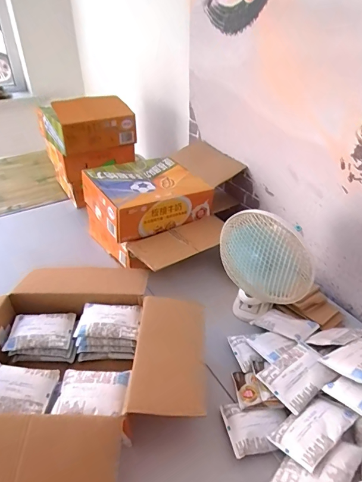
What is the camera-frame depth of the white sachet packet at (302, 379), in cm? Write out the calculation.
Edges: (275, 396), (319, 353)
True size across the line of sight ≈ 11.6 cm
Apparent size = √((319 − 275)² + (396 − 353)²) = 62 px
Focal length ≈ 350 px
Depth = focal length × true size ÷ apparent size = 350 × 11.6 ÷ 62 = 65.5 cm
